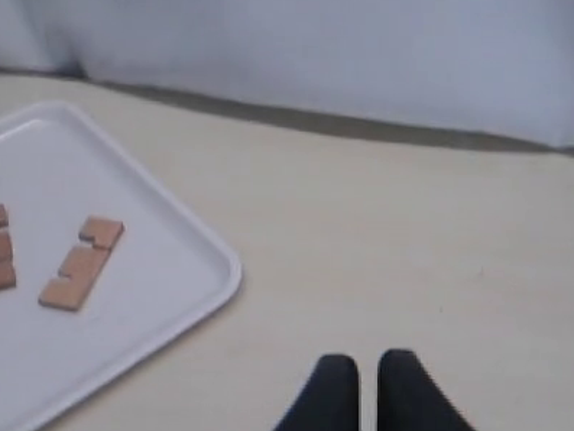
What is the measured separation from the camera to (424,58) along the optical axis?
532 mm

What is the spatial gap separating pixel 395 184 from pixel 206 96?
19.1cm

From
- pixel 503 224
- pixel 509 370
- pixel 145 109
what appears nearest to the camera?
pixel 509 370

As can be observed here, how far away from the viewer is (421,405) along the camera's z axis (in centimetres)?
9.3

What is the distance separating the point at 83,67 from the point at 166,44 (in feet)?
0.332

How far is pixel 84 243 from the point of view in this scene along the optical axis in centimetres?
50.8

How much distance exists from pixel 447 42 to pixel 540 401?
0.263 m

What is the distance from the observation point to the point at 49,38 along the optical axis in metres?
0.626

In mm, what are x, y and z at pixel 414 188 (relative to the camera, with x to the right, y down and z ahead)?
(98, -21, 542)

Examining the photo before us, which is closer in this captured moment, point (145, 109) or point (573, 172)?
point (573, 172)

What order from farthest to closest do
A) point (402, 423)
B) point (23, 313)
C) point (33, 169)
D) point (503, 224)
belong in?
point (33, 169) → point (503, 224) → point (23, 313) → point (402, 423)

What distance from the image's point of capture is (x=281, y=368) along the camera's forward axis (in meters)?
0.434

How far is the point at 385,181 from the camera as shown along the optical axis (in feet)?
1.799

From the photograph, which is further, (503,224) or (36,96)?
(36,96)

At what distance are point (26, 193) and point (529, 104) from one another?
38.5 cm

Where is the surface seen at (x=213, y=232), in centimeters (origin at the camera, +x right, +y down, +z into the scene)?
(-5.1, 1.2, 50.3)

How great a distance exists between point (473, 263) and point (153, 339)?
0.220m

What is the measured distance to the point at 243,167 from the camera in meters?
0.564

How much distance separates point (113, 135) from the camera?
0.594 meters

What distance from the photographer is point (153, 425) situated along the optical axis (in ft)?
1.346

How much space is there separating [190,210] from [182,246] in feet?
0.121

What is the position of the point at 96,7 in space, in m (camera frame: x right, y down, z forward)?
(-0.149, -0.163, 0.583)

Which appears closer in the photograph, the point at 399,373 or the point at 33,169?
the point at 399,373
